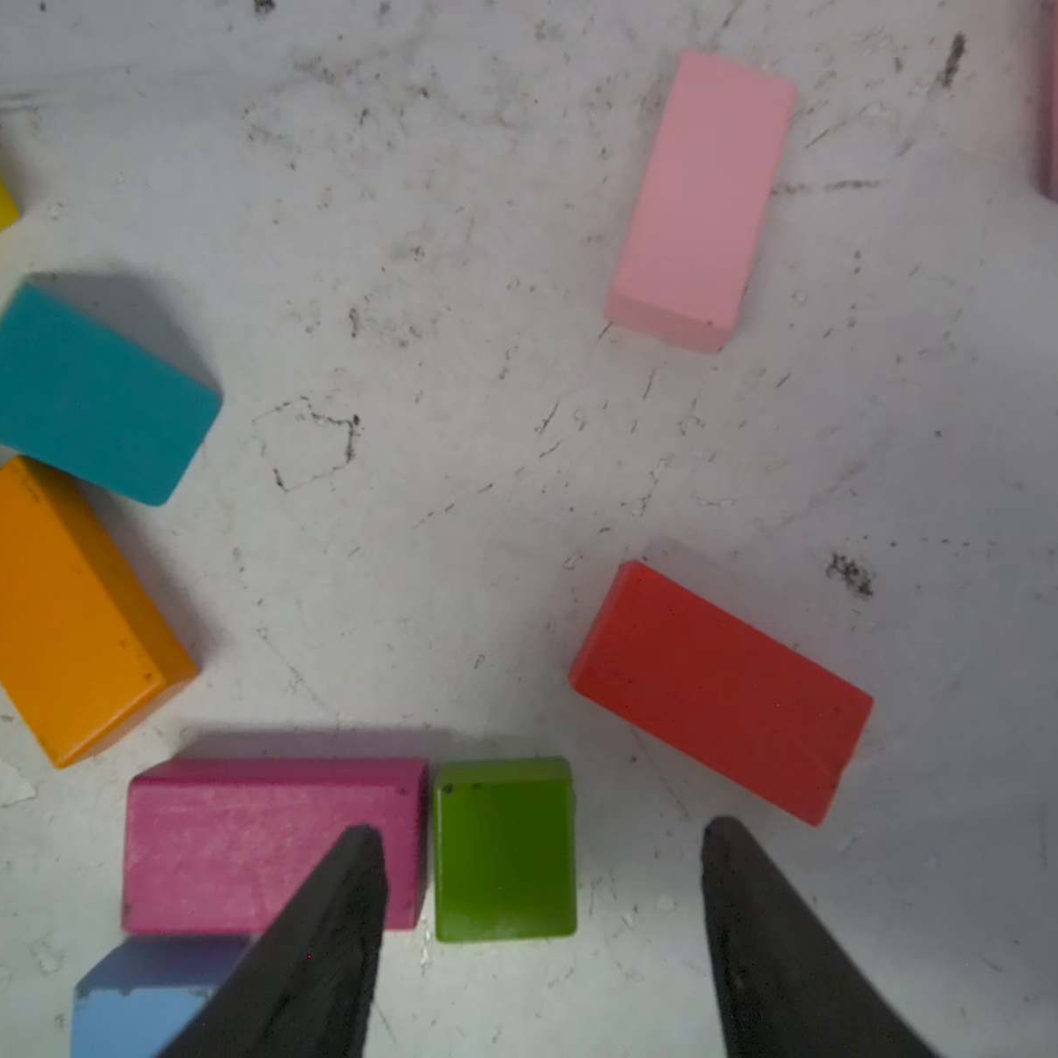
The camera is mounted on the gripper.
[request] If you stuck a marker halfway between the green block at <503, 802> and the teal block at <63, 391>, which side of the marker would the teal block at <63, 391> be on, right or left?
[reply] Left.
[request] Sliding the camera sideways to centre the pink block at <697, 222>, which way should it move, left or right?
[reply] Right.
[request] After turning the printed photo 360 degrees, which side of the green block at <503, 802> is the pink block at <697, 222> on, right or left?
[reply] Right.
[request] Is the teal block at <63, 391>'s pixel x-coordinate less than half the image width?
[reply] Yes.
